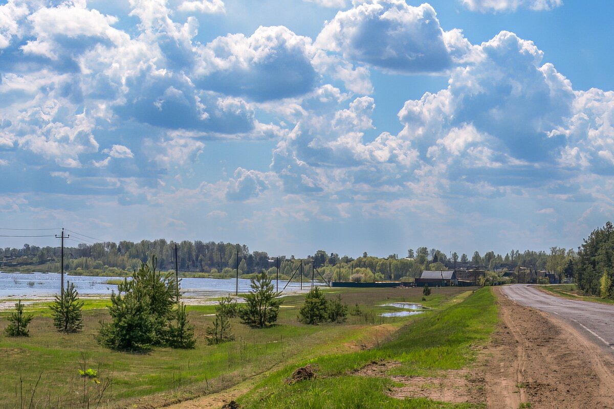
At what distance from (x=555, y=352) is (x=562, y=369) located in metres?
3.21

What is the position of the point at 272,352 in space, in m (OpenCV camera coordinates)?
(-1.87, 8.01, 31.17)

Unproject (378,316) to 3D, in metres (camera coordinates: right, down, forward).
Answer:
(7.47, 11.62, 59.94)

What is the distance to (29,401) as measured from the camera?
733 inches

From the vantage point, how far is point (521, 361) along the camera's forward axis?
17656 mm

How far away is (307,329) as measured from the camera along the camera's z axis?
45.6 meters

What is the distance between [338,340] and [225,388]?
14093 mm

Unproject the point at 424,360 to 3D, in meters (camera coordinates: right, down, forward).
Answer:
(3.78, 5.03, 18.55)

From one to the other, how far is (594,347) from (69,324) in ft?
110

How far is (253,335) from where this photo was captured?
1655 inches

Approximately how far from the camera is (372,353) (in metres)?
20.4

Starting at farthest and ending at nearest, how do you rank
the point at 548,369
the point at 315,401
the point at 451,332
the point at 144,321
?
the point at 144,321 > the point at 451,332 > the point at 548,369 > the point at 315,401

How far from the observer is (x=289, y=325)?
48.3 meters

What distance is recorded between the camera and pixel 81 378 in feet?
76.5

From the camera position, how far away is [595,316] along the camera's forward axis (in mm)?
32875

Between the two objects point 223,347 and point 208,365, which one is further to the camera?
point 223,347

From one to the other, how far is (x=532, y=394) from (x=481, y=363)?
4681 millimetres

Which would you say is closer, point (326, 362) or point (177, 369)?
point (326, 362)

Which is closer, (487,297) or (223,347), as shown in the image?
(223,347)

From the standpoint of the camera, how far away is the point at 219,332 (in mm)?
39750

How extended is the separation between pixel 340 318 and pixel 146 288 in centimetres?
2059

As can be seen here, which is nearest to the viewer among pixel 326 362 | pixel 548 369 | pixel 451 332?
pixel 548 369

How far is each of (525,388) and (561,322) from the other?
56.0 ft
